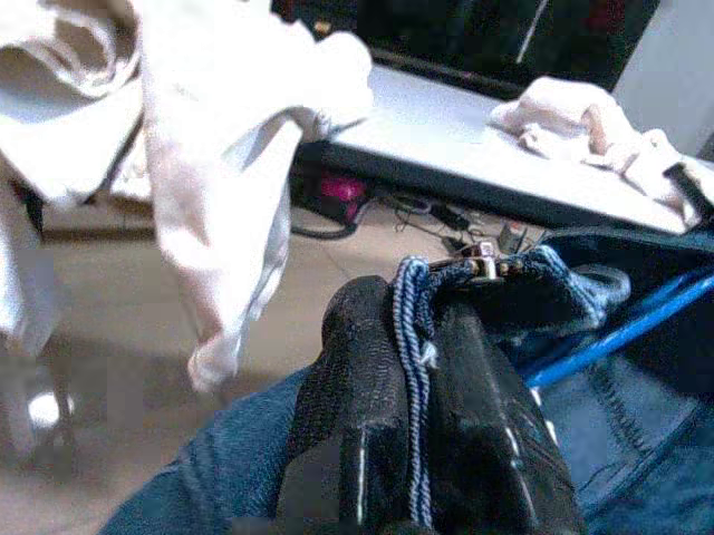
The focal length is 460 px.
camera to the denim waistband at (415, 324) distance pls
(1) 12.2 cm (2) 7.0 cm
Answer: (2)
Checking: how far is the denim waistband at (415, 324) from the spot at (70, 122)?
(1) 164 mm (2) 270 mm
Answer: (2)
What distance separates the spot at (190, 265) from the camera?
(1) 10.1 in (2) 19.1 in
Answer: (1)
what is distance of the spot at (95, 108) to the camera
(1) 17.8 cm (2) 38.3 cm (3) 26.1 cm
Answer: (3)
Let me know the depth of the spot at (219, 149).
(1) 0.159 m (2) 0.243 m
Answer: (2)
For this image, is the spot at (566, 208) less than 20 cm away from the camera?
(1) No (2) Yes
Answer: (1)
